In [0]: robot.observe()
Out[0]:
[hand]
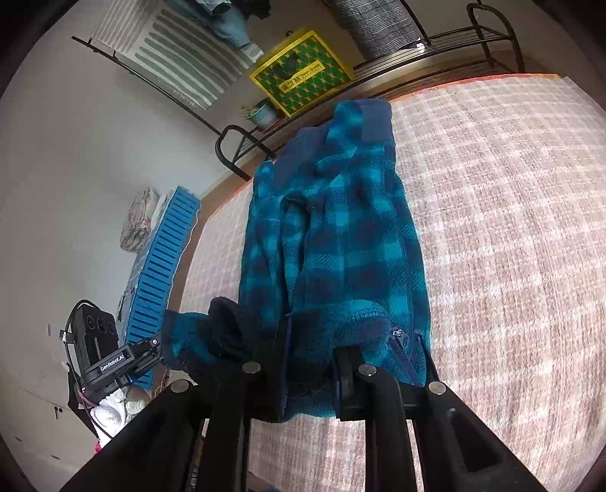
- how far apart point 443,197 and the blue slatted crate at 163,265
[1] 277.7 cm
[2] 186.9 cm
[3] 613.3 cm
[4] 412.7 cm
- 2
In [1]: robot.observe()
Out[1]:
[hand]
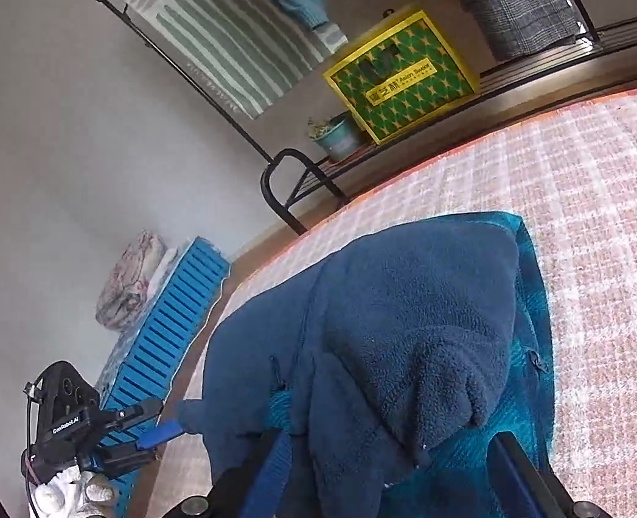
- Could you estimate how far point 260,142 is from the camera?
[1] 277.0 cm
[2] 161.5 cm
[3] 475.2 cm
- 2
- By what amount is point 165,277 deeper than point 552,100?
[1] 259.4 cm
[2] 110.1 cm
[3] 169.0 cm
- 2
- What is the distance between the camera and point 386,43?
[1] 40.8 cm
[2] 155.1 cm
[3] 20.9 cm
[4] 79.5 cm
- 4
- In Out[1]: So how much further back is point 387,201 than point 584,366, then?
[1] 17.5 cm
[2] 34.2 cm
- 2
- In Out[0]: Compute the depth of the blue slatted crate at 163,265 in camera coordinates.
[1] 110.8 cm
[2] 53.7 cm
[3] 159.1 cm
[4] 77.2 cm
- 3
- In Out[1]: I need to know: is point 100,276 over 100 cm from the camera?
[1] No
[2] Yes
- 2
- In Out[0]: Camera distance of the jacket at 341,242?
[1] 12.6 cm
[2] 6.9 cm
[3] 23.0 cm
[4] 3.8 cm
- 3
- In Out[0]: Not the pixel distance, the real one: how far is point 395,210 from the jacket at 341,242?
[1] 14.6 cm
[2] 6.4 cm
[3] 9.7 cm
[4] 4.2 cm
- 2
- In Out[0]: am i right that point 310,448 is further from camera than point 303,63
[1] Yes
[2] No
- 2
